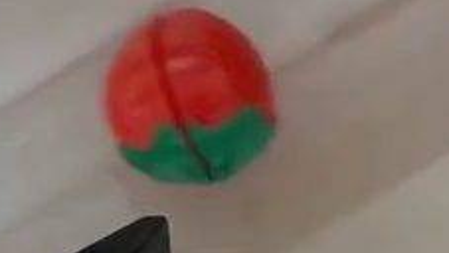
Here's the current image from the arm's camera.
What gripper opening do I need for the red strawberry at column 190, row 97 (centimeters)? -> Edge to edge, the red strawberry at column 190, row 97 spans 3.9 centimeters.
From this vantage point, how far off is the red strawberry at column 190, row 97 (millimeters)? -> From the lens, the red strawberry at column 190, row 97 is about 138 millimeters away.
